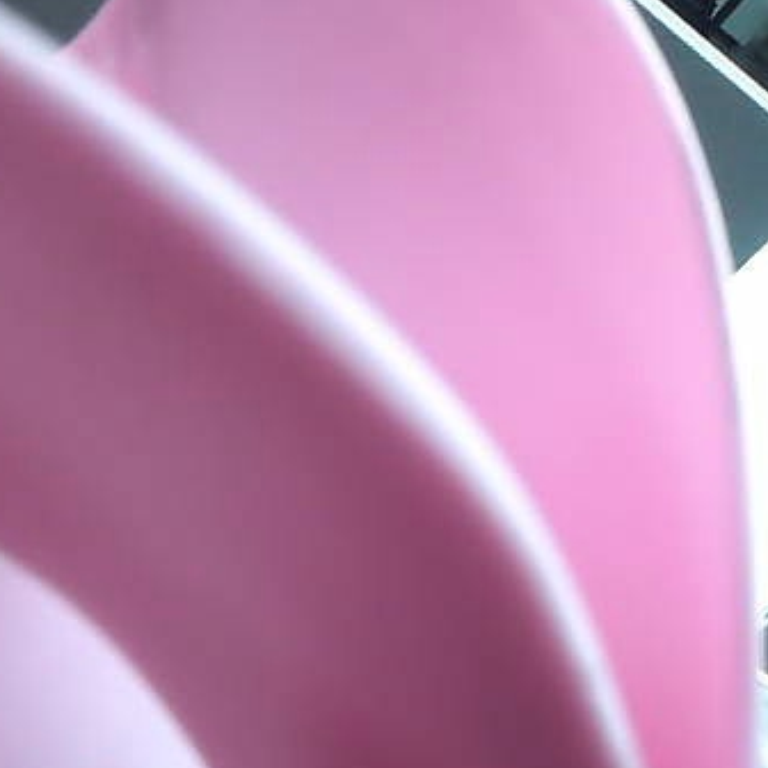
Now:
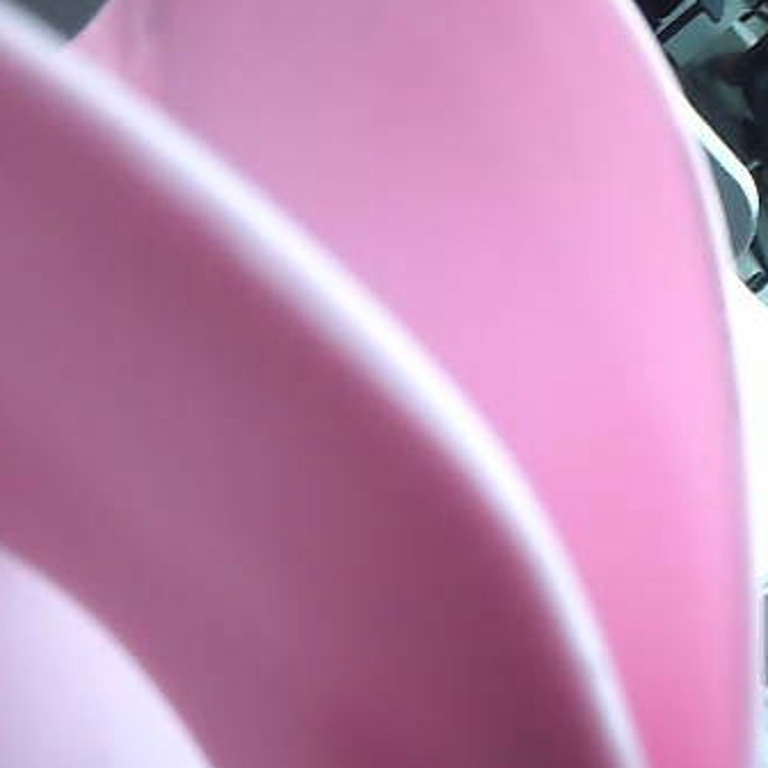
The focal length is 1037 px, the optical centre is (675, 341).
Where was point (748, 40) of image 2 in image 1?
out of view
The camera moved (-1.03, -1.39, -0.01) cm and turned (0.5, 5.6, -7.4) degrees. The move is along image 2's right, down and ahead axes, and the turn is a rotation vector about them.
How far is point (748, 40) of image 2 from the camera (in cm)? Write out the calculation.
Match in image 1: out of view, so can't triangulate
Estimated depth ≈ 395.6 cm
